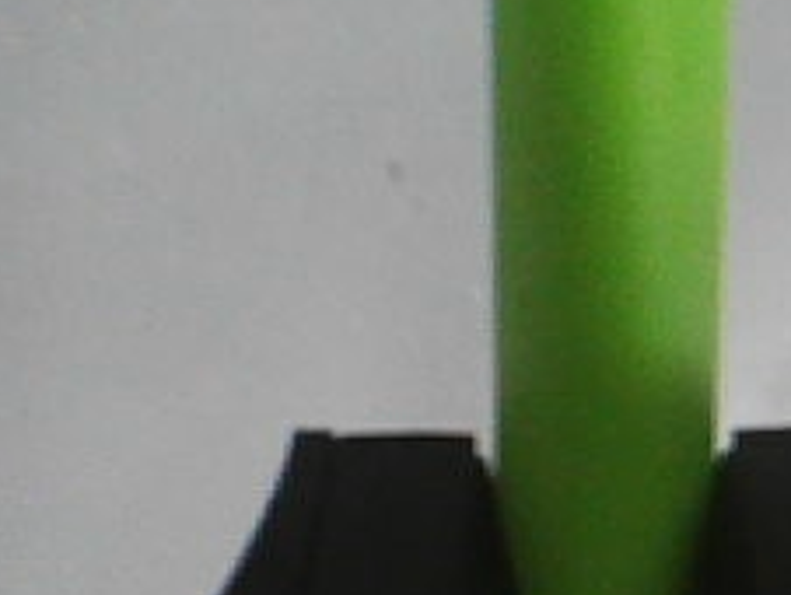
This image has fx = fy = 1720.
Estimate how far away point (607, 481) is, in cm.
10.0
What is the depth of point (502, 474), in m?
0.105
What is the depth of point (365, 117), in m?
0.189
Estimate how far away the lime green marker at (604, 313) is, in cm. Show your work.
Actual size: about 1.3 cm
Opposite edges: (495, 313), (722, 313)
Size in pixels = 722 - 495 = 227 px
Depth = focal length * actual size / size in pixels = 1720 * 1.3 / 227 = 9.9 cm
